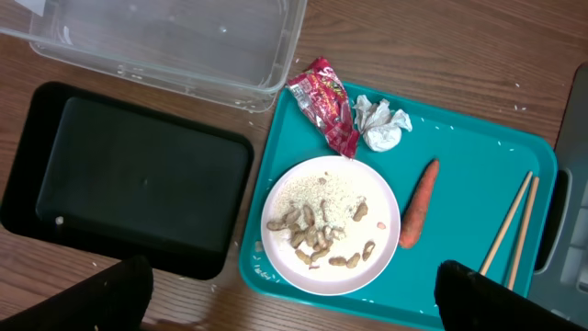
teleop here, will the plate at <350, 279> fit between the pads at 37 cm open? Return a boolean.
True
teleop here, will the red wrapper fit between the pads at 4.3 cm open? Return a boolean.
False
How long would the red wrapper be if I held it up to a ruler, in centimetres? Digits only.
12.0
